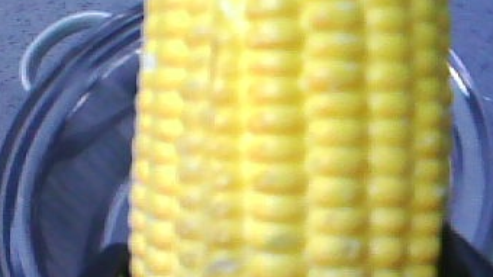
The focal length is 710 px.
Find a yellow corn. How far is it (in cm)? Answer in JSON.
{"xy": [296, 57], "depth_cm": 9.3}
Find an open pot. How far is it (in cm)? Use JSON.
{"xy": [44, 187], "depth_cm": 35.9}
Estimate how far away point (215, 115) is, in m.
0.094
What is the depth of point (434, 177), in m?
0.100
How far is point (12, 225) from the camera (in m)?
0.335
